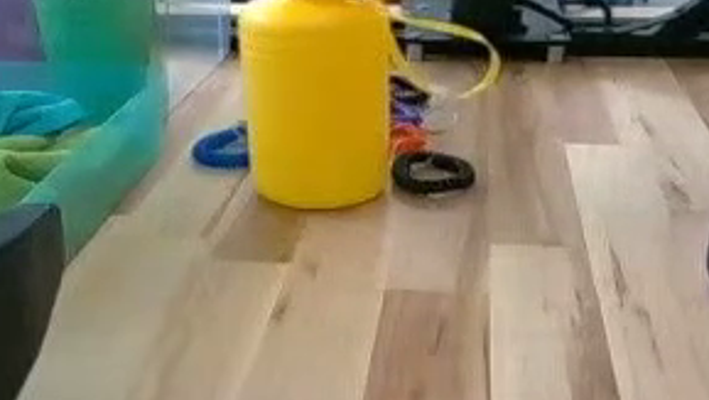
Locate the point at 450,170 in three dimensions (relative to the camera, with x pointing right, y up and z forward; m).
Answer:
(0.063, 0.021, 0.543)

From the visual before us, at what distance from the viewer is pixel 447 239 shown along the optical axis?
47.4 cm

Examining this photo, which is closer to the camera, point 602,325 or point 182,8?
point 602,325

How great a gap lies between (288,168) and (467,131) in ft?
0.571

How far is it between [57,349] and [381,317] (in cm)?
16.0

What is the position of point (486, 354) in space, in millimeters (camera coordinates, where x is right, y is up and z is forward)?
(61, -71, 384)

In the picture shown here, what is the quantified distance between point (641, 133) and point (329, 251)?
0.278 m

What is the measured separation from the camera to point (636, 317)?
40.9 cm

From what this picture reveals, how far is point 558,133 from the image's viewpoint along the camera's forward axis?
0.605 m

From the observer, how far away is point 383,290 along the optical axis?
0.430 m

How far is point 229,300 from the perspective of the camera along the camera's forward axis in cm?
42.1

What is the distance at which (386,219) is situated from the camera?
0.494m

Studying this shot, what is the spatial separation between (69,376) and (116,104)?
0.260 metres

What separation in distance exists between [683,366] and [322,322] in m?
0.167

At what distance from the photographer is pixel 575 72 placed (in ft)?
2.363

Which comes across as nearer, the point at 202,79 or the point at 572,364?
the point at 572,364

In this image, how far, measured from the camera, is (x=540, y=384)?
14.41 inches

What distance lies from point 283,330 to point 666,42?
20.95 inches

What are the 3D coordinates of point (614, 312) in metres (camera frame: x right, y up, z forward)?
(0.128, -0.055, 0.411)

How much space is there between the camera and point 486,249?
0.463 metres

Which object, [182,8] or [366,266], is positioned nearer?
[366,266]
